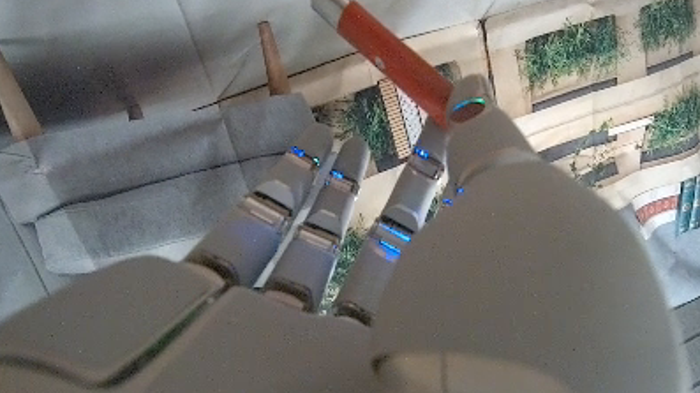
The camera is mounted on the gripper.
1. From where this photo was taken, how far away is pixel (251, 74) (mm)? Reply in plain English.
The camera sees pixel (251, 74) at a depth of 661 millimetres.
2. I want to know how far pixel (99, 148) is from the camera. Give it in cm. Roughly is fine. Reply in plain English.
In camera coordinates, pixel (99, 148) has a depth of 64 centimetres.
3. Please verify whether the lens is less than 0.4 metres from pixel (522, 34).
no
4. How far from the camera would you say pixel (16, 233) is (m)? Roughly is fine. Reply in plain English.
The depth of pixel (16, 233) is 0.63 metres.
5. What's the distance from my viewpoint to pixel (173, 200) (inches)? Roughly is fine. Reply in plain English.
Looking through the camera, pixel (173, 200) is about 26 inches away.
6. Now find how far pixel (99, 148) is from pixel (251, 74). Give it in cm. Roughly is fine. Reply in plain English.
The distance of pixel (251, 74) from pixel (99, 148) is about 23 centimetres.
